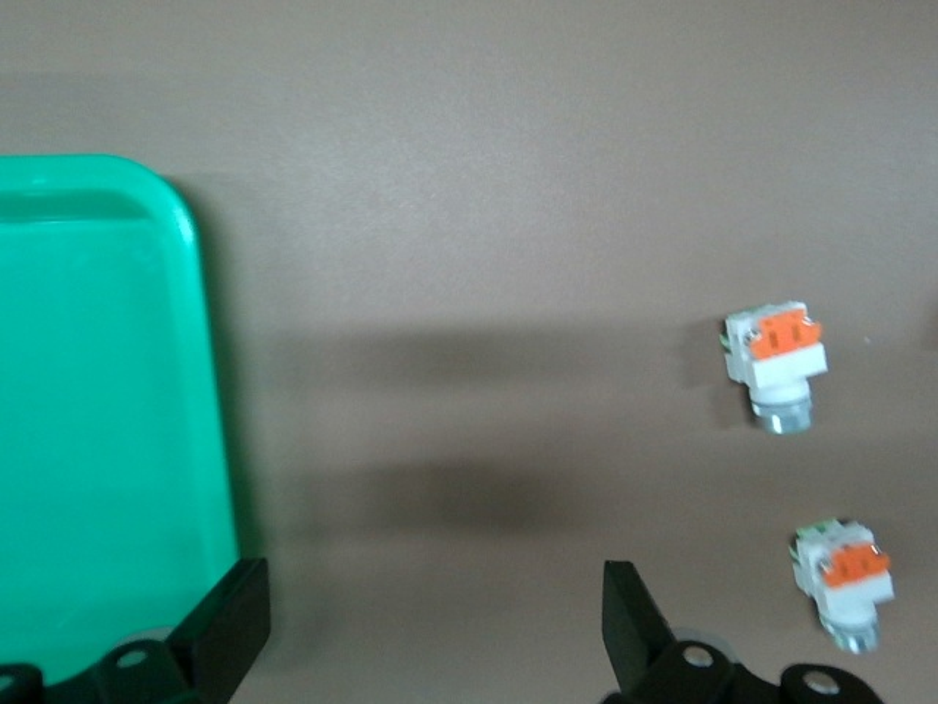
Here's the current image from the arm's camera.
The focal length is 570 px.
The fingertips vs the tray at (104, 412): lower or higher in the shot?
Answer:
The fingertips are lower in the shot.
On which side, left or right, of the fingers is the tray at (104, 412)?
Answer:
It's left for the tray at (104, 412).
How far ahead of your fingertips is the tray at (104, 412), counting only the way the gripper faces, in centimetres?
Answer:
The tray at (104, 412): 11.6 cm.
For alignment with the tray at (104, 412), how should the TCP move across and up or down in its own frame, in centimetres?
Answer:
Go 17.2 cm left and 2.5 cm up.
